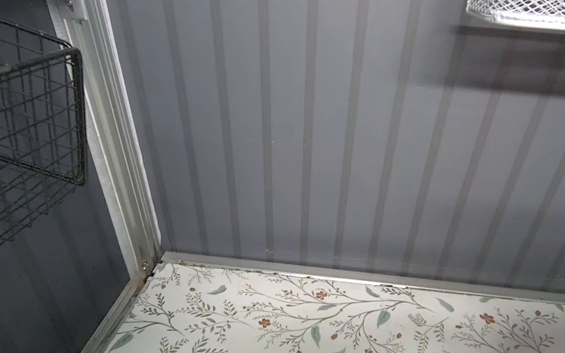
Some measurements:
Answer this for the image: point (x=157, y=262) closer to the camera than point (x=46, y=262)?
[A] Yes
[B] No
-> [B] No
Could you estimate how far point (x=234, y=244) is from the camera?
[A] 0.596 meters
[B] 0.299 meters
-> [A] 0.596 meters
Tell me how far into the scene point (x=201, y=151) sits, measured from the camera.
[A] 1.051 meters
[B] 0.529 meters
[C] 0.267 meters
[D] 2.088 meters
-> [B] 0.529 meters
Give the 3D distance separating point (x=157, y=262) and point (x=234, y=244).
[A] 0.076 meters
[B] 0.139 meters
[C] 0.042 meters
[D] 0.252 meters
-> [B] 0.139 meters
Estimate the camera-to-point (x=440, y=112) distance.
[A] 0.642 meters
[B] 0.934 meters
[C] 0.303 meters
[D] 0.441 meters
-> [D] 0.441 meters
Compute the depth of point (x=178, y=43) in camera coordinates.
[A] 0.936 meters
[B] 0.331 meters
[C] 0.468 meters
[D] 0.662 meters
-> [C] 0.468 meters
